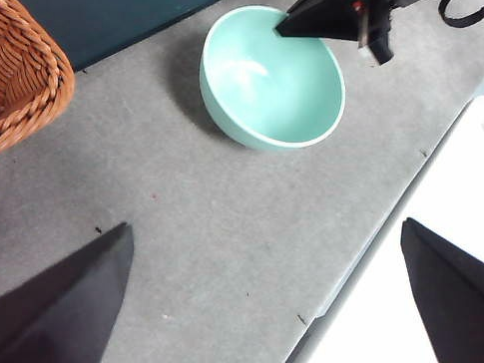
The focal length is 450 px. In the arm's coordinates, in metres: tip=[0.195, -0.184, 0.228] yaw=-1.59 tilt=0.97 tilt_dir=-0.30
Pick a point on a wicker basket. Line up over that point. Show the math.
Wicker basket: pixel (7, 76)
Spot straight below the gripper: (150, 335)
Error right in the picture ~ -0.116 m
Error up in the picture ~ 0.142 m
Picture right, in the arm's axes = (cos(yaw), sin(yaw)) = (cos(-1.59), sin(-1.59)) = (-0.019, -1.000)
Picture up, in the arm's axes = (-sin(yaw), cos(yaw)) = (1.000, -0.019)
Move = error right * picture right + error up * picture up = -0.116 * (-0.019, -1.000) + 0.142 * (1.000, -0.019) = (0.144, 0.113) m
New position = tip + move = (0.195, -0.184) + (0.144, 0.113) = (0.339, -0.071) m
Length of the move = sqrt(0.144**2 + 0.113**2) = 0.183 m
Lined up before moving (within 0.02 m)? 0.183 >= 0.02, so no
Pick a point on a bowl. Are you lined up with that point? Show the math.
Bowl: pixel (273, 91)
Spot straight below the gripper: (150, 335)
Error right in the picture ~ 0.083 m
Error up in the picture ~ 0.205 m
Picture right, in the arm's axes = (cos(yaw), sin(yaw)) = (cos(-1.59), sin(-1.59)) = (-0.019, -1.000)
Picture up, in the arm's axes = (-sin(yaw), cos(yaw)) = (1.000, -0.019)
Move = error right * picture right + error up * picture up = 0.083 * (-0.019, -1.000) + 0.205 * (1.000, -0.019) = (0.203, -0.087) m
New position = tip + move = (0.195, -0.184) + (0.203, -0.087) = (0.398, -0.271) m
Length of the move = sqrt(0.203**2 + (-0.087)**2) = 0.221 m
Lined up (within 0.02 m)? 0.221 >= 0.02, so no
